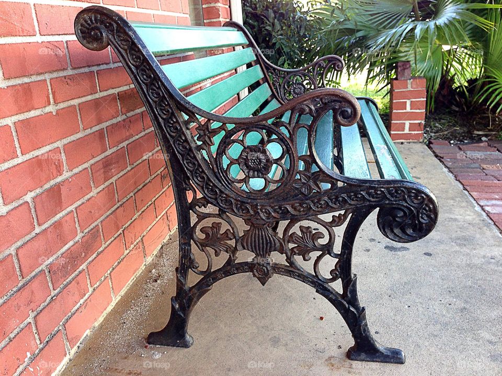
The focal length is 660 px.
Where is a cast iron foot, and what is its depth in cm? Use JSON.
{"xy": [376, 354], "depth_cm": 141.9}
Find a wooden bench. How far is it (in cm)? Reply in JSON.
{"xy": [263, 165], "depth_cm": 132.5}
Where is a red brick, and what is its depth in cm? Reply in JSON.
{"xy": [61, 306], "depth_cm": 140.2}
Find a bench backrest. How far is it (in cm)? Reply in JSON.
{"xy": [210, 65], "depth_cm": 165.8}
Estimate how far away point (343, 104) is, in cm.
126.0
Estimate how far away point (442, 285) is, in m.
1.663
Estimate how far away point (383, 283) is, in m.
1.686
